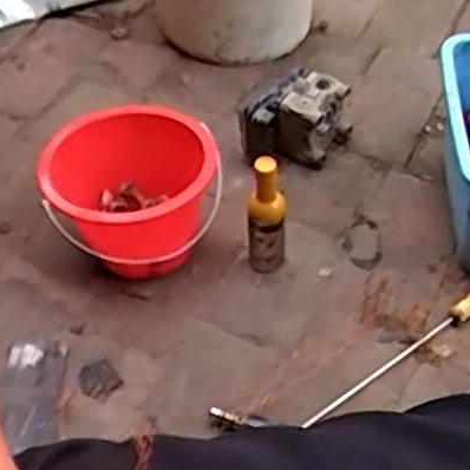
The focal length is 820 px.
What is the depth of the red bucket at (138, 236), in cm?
97.5
